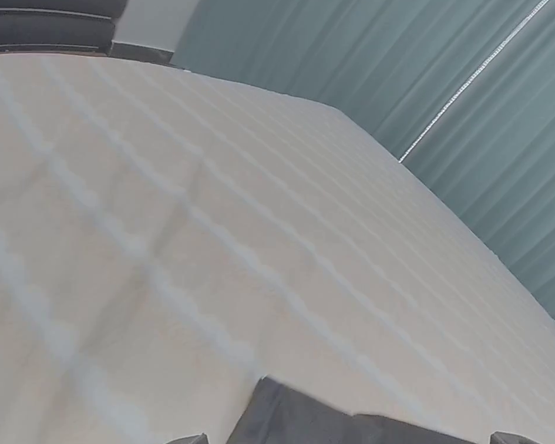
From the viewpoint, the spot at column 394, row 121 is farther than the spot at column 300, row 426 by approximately 1.268 meters.
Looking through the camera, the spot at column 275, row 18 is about 1.629 meters away.
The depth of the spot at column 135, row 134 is 0.332 meters.
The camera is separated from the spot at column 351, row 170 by 0.656 meters.
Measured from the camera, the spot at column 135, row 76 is 0.462 meters away.
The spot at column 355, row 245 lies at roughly 0.381 meters from the camera.
